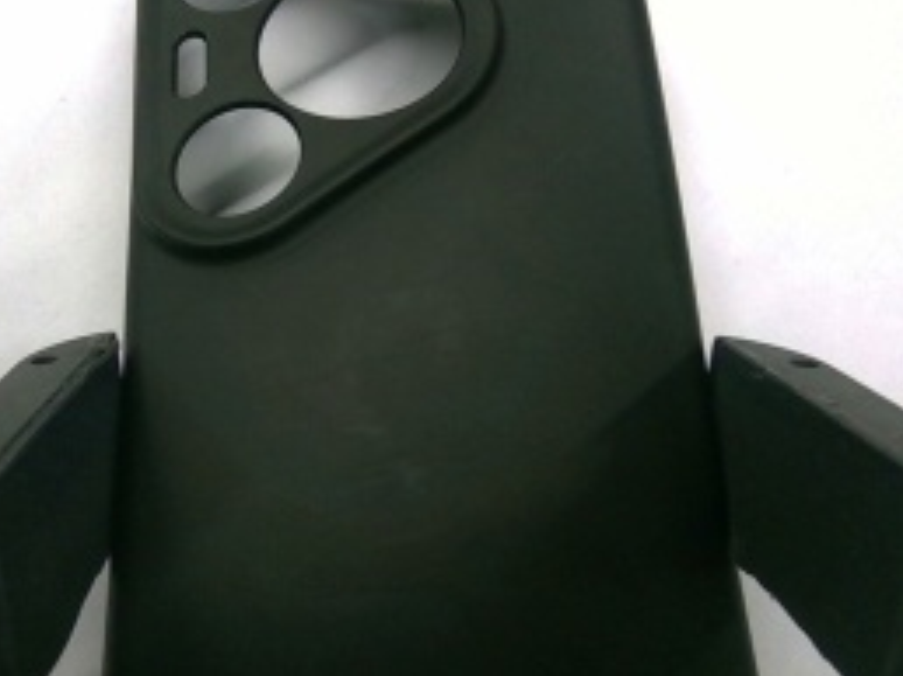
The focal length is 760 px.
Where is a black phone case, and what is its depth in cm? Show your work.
Location: (425, 565)
Opposite edges: (127, 325), (698, 325)
Size in the image = 698 - 127 = 571 px
Real size ~ 6.6 cm
Depth = focal length * real size / size in the image = 760 * 6.6 / 571 = 8.8 cm
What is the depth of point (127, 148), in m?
0.125
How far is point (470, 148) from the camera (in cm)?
9.2
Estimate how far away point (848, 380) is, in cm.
7.7
